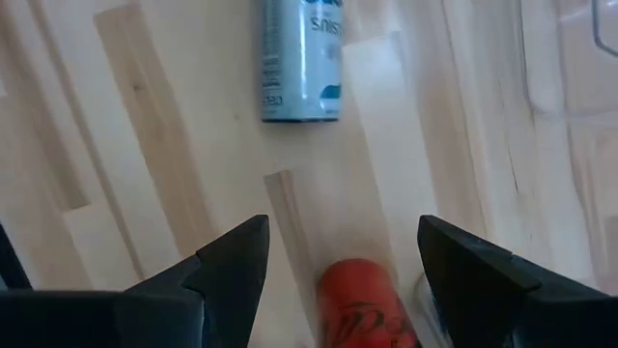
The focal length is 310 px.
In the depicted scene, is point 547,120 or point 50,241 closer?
point 547,120

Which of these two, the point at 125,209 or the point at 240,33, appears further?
the point at 125,209

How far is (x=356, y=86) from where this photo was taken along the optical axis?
0.785ft

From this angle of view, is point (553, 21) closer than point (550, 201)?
Yes

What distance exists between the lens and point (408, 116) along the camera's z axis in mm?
243

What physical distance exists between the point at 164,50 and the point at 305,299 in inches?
9.13

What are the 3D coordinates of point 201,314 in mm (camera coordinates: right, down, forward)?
(-21, 25, 57)

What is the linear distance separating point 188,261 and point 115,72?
0.234m

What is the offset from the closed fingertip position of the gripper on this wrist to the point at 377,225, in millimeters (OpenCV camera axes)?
(42, 23, 151)

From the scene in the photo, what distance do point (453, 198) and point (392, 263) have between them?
73mm

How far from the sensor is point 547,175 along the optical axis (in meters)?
0.248

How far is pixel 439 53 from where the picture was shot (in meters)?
0.233

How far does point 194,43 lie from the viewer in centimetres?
23.6

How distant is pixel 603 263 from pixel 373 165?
212 millimetres

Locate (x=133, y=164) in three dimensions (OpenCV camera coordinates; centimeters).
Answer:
(-14.7, -0.9, 25.5)

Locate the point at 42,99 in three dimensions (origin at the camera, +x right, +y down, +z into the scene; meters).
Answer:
(-0.215, -0.061, 0.247)

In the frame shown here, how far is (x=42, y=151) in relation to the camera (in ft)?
0.837

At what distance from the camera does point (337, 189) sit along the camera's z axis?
255 millimetres

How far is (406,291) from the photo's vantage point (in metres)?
0.271

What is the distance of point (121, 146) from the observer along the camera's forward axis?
253 mm

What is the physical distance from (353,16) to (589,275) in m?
0.289

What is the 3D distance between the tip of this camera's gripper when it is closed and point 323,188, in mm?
146

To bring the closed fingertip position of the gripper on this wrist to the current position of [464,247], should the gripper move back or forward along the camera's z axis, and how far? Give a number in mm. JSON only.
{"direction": "back", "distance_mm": 30}

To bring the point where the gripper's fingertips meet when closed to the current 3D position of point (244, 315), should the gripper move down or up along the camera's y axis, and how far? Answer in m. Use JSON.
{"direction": "down", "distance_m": 0.018}
